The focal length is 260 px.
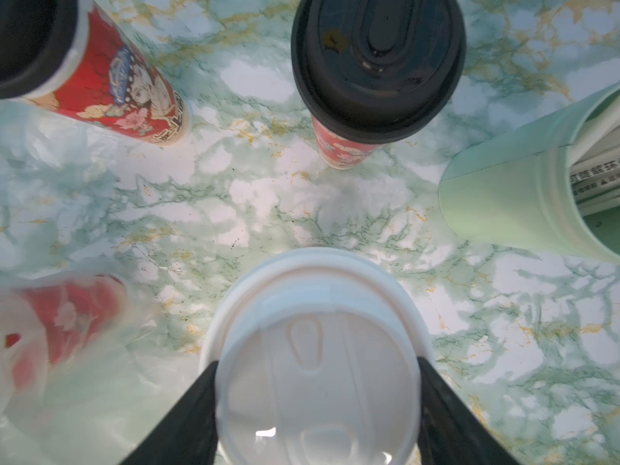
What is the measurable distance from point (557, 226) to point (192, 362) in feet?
1.187

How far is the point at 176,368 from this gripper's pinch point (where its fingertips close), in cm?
28.1

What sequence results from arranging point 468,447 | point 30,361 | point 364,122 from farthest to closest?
point 30,361 > point 364,122 > point 468,447

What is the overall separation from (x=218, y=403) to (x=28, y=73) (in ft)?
0.607

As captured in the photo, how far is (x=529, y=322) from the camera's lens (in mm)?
314

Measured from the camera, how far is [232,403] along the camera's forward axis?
0.264 ft

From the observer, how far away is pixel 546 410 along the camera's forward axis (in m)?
0.319

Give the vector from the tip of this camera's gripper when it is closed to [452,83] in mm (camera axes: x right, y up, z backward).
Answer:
(74, 121, -39)

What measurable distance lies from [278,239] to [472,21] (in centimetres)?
32.7

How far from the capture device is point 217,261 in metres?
0.303

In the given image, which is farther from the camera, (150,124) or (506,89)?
(506,89)

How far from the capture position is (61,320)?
208 millimetres

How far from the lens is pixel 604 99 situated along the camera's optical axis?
15.6cm

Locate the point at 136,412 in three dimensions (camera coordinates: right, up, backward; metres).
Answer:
(-0.205, -0.198, -0.307)

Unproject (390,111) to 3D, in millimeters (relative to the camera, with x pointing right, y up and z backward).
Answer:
(40, 57, -129)

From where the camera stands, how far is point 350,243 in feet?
1.002

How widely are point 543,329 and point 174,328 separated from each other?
0.437 metres

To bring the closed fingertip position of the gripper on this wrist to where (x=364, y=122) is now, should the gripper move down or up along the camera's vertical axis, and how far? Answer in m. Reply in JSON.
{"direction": "up", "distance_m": 0.103}

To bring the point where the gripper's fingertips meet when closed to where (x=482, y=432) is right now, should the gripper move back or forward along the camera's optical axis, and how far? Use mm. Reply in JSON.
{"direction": "back", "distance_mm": 30}

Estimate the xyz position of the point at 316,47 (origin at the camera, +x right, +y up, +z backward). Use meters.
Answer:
(0.003, 0.087, -0.129)

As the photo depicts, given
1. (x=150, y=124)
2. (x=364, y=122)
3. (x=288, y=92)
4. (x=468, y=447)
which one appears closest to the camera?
(x=468, y=447)

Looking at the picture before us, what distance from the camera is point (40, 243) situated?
299mm

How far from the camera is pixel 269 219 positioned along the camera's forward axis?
0.993ft

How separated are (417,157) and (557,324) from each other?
0.251 m

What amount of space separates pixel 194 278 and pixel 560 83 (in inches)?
18.88

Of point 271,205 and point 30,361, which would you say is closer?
point 30,361
